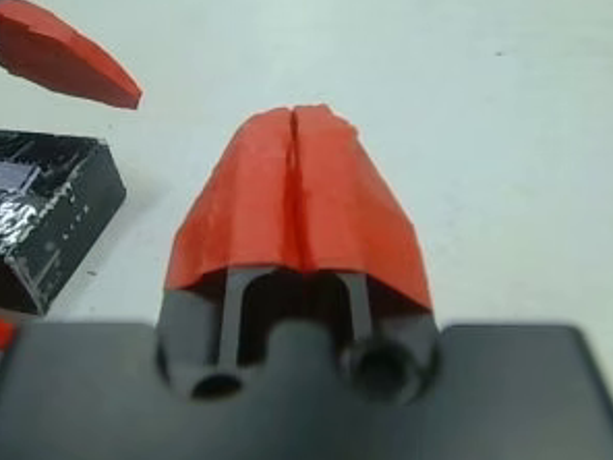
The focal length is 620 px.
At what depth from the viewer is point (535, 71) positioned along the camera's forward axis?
23.3cm

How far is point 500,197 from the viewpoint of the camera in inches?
7.33

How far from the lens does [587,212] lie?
0.588 feet

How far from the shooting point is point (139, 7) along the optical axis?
1.025ft

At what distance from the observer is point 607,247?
0.169 metres

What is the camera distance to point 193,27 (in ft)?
0.949

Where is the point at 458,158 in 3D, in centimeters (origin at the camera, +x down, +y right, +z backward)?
(-2.3, 4.9, -20.1)

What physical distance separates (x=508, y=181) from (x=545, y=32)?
98 millimetres

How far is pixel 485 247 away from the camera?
0.570ft

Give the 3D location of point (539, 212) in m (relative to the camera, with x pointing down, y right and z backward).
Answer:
(-0.005, 0.067, -0.181)

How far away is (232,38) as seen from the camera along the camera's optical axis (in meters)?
0.277

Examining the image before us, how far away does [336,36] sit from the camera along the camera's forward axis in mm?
269

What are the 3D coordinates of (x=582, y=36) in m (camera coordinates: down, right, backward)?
(-0.079, 0.112, -0.248)
